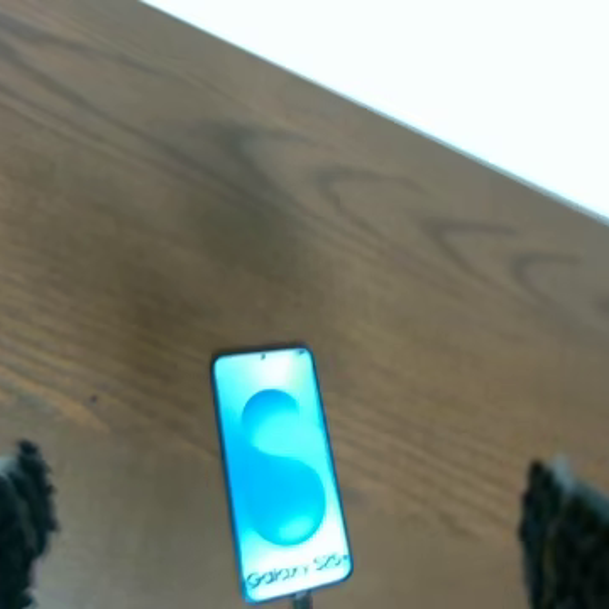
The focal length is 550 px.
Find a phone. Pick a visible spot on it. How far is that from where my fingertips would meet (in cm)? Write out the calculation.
Where the fingertips would meet: at (284, 499), depth: about 9.5 cm
Phone: at (288, 516), depth: about 35.7 cm
Ahead = object depth - fingertip depth = 35.7 - 9.5 = 26.2 cm
Right of the fingertips: about 0.0 cm
Down from the fingertips: about 10.4 cm
Distance = sqrt(ahead^2 + right^2 + down^2) = sqrt(26.2^2 + 0.0^2 + 10.4^2) = 28.2 cm
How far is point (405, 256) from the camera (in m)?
0.47
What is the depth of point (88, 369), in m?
0.35
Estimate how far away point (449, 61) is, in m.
0.46
